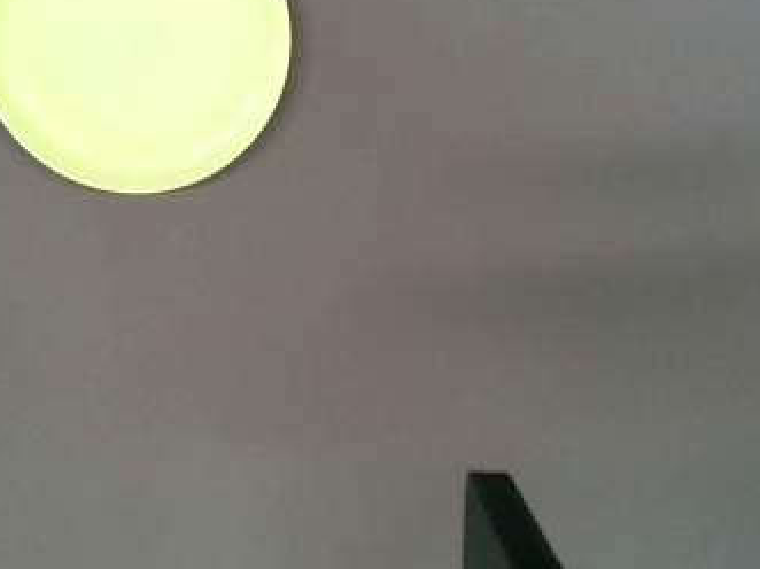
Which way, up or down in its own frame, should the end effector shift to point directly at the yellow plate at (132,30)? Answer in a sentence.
To aim directly at the yellow plate at (132,30), the end effector must shift, in its own frame, up.
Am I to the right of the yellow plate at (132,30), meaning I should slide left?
yep
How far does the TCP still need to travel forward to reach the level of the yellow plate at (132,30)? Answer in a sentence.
Along where the gripper points, the separation between its tips and the yellow plate at (132,30) is 38.0 centimetres.
